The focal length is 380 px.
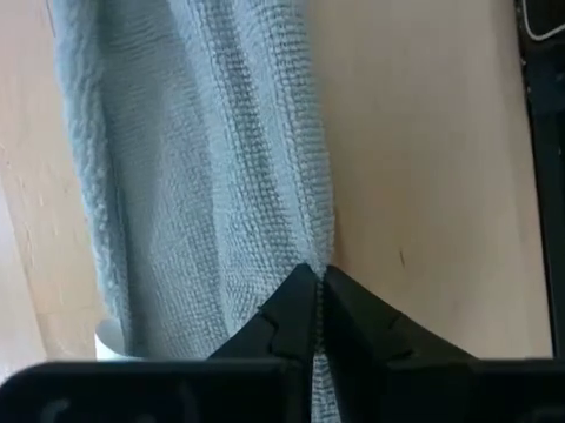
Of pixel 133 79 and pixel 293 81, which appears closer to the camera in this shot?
pixel 293 81

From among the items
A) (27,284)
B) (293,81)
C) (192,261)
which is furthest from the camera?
(27,284)

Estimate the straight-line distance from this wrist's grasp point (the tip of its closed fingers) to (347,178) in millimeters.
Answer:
45

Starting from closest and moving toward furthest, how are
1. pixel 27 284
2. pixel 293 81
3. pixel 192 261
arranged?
pixel 293 81, pixel 192 261, pixel 27 284

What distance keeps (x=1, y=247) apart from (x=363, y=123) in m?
0.15

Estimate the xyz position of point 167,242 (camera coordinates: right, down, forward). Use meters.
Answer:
(-0.039, 0.011, 0.131)

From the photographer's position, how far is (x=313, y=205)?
109mm

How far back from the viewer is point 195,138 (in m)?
0.13

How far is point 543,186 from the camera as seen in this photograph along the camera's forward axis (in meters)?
0.12

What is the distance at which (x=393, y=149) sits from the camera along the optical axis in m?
0.14

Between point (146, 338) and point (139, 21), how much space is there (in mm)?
109

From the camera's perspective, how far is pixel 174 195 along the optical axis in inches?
5.10

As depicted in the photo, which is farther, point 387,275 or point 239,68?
point 387,275

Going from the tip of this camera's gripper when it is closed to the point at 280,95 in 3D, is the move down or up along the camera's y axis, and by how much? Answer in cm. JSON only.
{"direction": "up", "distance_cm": 5.3}

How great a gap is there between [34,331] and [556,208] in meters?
0.20

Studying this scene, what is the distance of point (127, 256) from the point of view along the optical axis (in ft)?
0.44

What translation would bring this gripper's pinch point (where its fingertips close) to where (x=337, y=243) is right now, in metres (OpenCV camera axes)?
(0.010, -0.008, 0.032)

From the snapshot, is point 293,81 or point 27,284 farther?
point 27,284

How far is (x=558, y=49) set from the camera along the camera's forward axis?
4.35 inches

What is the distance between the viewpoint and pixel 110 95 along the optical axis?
130 mm

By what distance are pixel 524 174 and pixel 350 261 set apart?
67 mm

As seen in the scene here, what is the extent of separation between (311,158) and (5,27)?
12.6cm

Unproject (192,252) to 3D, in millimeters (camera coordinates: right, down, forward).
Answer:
(-31, 14, 129)

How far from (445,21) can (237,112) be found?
7.8 cm

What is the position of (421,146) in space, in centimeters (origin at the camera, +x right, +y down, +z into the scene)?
(4.9, -2.3, 13.4)

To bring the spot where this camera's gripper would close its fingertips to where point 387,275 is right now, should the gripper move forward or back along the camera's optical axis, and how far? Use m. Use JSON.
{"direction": "forward", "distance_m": 0.032}

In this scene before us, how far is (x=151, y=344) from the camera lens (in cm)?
13.5
